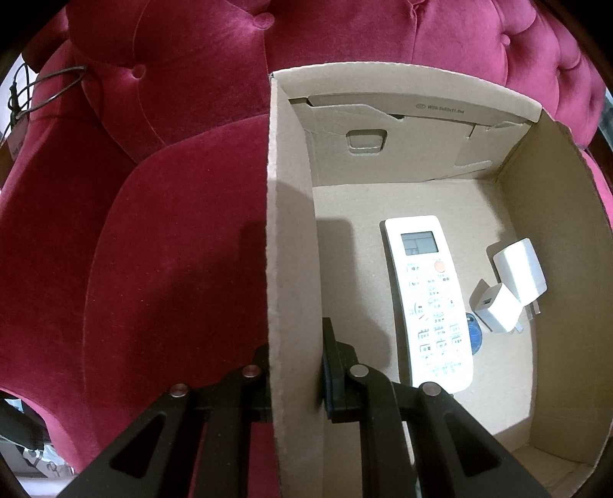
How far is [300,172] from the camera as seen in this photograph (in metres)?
0.105

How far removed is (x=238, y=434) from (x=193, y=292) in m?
0.158

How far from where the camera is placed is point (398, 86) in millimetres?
103

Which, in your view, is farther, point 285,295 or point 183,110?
point 183,110

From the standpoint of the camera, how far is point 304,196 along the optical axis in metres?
0.103

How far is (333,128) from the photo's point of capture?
14.1 centimetres

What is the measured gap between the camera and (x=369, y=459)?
0.044 meters

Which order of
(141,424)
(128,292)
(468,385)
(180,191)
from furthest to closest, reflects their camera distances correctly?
(180,191)
(128,292)
(468,385)
(141,424)

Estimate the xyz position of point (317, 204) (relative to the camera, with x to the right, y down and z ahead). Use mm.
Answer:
(14, -51, 197)

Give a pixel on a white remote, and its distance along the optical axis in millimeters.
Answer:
[428, 302], 140 millimeters

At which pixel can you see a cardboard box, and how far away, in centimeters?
[290, 238], 8.1 centimeters

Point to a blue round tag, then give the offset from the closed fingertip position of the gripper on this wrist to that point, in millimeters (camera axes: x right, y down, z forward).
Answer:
(474, 332), offset (130, 16, 6)

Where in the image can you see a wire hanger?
(41,91)

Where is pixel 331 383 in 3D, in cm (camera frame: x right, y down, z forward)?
(1.1, 4.3, 7.6)

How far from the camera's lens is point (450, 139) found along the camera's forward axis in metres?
0.139

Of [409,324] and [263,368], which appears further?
[409,324]

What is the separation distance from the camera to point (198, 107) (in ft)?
0.821

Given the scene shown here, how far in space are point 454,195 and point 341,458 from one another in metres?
0.245

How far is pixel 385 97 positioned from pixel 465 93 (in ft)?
0.191

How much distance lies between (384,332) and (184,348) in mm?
159

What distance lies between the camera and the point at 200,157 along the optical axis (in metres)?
0.256
